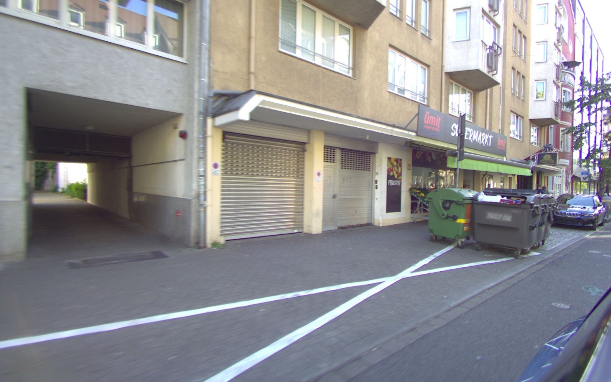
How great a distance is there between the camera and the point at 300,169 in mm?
9509

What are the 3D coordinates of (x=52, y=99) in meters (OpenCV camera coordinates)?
(-4.97, -1.70, 6.32)

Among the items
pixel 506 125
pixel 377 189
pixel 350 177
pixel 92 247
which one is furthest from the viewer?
pixel 506 125

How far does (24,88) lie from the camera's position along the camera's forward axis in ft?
17.9

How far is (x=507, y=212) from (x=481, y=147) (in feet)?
25.8

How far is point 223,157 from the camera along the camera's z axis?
25.7 ft

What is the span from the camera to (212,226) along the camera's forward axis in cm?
721

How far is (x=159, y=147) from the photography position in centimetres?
864

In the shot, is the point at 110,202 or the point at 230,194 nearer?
the point at 230,194

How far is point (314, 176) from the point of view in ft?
30.4

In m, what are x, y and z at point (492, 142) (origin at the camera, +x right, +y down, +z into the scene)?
(9.06, -2.04, 14.96)

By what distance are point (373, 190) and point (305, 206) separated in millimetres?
3401

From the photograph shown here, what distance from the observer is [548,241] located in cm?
932

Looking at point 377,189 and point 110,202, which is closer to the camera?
point 377,189

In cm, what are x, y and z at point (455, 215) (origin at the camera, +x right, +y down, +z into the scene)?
(392, 70, 805)

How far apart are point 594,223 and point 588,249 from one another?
645 centimetres

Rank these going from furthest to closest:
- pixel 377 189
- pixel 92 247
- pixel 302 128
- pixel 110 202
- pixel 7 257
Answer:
1. pixel 110 202
2. pixel 377 189
3. pixel 302 128
4. pixel 92 247
5. pixel 7 257

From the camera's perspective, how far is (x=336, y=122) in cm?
837

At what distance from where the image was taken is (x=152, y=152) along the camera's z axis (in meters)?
9.20

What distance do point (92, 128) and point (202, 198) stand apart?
4.91 meters

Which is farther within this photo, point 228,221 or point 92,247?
point 228,221

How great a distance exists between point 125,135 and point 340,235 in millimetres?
8106

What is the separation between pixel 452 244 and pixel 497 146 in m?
9.72
